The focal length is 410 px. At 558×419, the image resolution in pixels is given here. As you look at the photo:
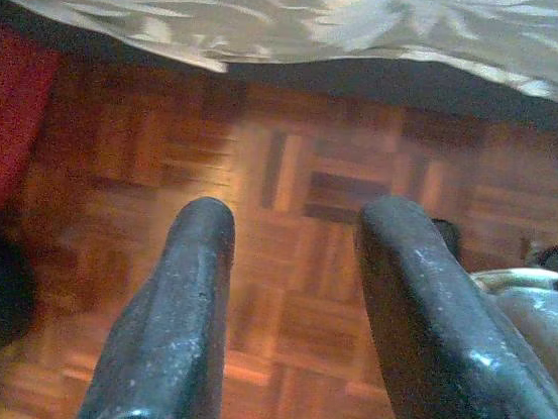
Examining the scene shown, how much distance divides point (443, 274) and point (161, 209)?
2.296 feet

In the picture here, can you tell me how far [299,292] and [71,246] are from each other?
17.69 inches

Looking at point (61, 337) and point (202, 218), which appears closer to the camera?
point (202, 218)

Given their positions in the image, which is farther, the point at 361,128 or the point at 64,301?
the point at 64,301

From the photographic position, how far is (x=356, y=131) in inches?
26.03

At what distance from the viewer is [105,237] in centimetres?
76.1

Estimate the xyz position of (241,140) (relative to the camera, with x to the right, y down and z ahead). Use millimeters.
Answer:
(-63, -115, 685)

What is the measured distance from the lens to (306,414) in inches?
28.79

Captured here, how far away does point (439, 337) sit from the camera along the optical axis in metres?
0.060

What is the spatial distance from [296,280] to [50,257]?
488 millimetres

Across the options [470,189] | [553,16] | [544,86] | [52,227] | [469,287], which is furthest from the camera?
[52,227]

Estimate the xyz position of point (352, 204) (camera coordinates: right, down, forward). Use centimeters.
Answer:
(12.1, -0.8, 67.9)

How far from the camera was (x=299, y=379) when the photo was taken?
72.3 centimetres

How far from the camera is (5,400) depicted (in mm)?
847

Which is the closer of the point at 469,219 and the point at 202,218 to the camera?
the point at 202,218

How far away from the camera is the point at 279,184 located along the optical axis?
689mm

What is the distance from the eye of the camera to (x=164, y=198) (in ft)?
2.372

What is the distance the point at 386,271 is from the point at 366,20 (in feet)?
0.901

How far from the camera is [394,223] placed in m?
0.084

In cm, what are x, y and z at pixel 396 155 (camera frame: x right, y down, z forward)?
(18.7, -8.6, 66.0)

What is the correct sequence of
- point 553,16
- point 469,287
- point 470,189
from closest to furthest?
point 469,287
point 553,16
point 470,189

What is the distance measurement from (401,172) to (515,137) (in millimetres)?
174

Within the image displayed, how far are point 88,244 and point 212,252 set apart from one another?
30.91 inches
